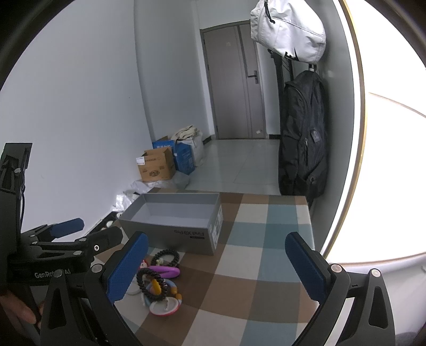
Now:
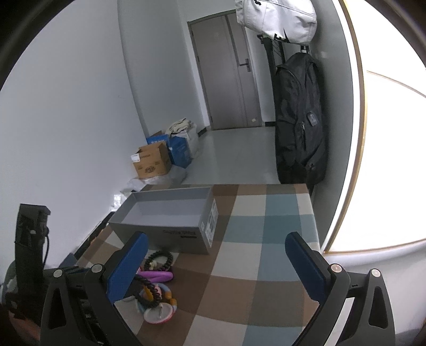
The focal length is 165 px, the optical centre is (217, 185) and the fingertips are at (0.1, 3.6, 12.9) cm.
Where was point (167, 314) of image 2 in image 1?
[173, 307]
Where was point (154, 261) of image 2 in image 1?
[161, 259]
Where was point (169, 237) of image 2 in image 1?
[178, 236]
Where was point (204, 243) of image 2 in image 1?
[210, 244]
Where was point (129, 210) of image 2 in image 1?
[138, 209]
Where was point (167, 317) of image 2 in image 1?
[172, 310]
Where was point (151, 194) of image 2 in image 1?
[160, 196]
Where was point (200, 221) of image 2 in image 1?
[209, 223]
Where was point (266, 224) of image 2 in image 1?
[267, 231]
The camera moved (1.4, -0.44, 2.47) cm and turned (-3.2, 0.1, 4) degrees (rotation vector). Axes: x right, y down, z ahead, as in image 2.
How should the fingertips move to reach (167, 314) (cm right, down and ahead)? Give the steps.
In image 1: (173, 307)
Lens distortion: too large to triangulate
Depth ≈ 14.4 cm
Right of the camera ≈ -6.0 cm
Down from the camera ≈ 15.4 cm
Offset = (right, down, depth) − fingertips = (-6.0, 15.4, 14.4) − (0.1, 3.6, 12.9) = (-6.1, 11.8, 1.5) cm
If I closed now, would that point be between the fingertips? no
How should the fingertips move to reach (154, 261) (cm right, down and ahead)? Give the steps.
In image 1: (161, 259)
Lens distortion: too large to triangulate
Depth ≈ 23.1 cm
Right of the camera ≈ -10.1 cm
Down from the camera ≈ 12.4 cm
Offset = (right, down, depth) − fingertips = (-10.1, 12.4, 23.1) − (0.1, 3.6, 12.9) = (-10.2, 8.8, 10.2) cm
If I closed now, would that point be between the fingertips? no
